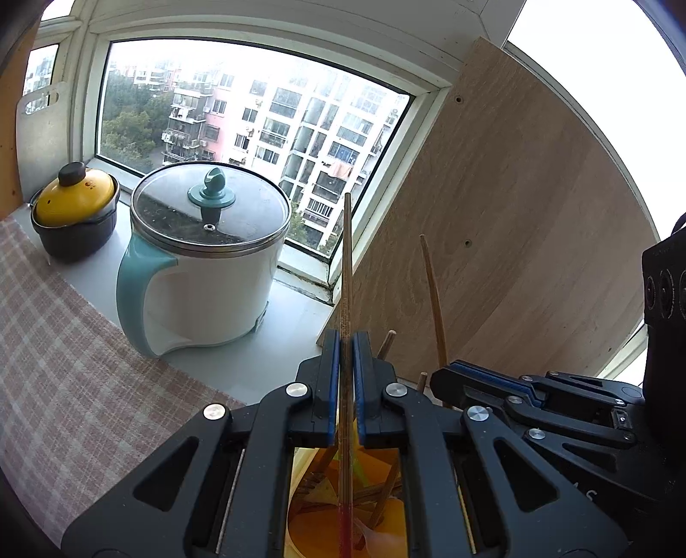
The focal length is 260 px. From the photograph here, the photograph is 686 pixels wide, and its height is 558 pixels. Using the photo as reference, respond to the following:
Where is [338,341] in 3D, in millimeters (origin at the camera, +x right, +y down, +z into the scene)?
(-3, 30, 110)

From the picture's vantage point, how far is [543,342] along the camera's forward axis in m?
0.29

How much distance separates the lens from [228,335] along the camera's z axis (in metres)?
0.26

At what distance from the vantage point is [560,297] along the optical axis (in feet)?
0.85

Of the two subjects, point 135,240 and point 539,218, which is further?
point 539,218

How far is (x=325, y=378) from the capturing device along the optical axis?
84 millimetres

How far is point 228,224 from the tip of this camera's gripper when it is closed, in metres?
0.14

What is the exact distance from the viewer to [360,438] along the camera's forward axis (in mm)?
65

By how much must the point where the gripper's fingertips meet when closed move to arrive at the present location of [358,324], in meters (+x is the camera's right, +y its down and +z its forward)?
(0.017, 0.029, 0.182)

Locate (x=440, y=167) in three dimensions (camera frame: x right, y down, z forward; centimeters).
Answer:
(9.0, -9.7, 22.3)

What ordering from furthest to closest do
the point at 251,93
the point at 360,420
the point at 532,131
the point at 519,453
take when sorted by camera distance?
the point at 251,93, the point at 532,131, the point at 360,420, the point at 519,453

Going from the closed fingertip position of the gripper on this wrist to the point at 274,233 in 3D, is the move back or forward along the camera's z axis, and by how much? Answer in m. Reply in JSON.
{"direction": "forward", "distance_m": 0.093}

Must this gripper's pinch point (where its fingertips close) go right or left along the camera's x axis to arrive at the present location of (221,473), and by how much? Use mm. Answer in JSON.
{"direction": "left", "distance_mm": 32}

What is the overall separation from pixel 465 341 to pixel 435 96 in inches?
11.68

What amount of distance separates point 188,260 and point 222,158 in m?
0.27

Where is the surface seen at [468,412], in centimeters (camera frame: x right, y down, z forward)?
(3.7, 4.2, 6.4)

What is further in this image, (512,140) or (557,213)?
(557,213)

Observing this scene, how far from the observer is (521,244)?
24.1 cm

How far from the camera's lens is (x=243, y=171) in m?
0.29

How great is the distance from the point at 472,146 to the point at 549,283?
194 mm

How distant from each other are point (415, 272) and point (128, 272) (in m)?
0.27

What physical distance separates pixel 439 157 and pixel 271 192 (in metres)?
0.18

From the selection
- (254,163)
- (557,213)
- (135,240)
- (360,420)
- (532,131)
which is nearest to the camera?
(360,420)

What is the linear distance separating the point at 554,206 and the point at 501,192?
75mm

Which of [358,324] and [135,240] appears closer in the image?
[135,240]

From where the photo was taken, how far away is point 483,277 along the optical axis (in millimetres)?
264

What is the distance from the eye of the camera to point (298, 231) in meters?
0.42
